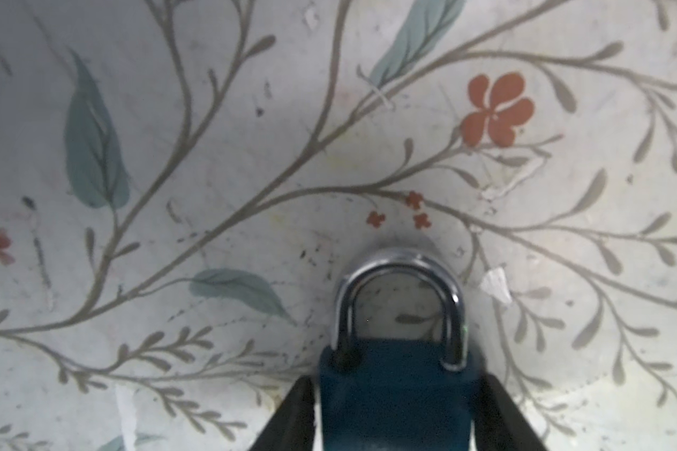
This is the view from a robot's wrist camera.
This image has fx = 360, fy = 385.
Which of the shackle located at (400, 256) or the blue padlock located at (393, 430) has the larger y coordinate if y increases upward in the image? -> the shackle
Turn the image a quarter turn counterclockwise. Which of the shackle located at (400, 256) or the blue padlock located at (393, 430) would then be further right? -> the blue padlock
